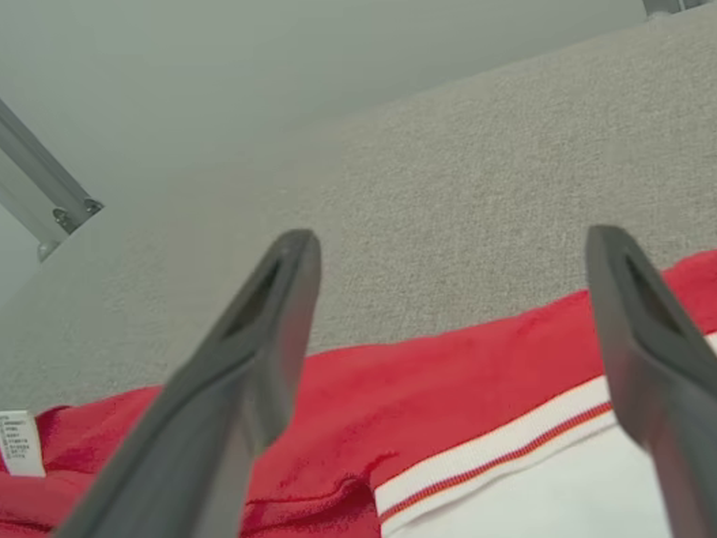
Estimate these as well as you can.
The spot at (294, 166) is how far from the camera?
52.5 cm.
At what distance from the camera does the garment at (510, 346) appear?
24.2 cm.
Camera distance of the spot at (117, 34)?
95.3 cm.
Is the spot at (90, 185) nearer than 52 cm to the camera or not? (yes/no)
No.
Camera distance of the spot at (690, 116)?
31.6 cm.
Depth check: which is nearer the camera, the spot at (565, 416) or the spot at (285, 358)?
The spot at (285, 358).
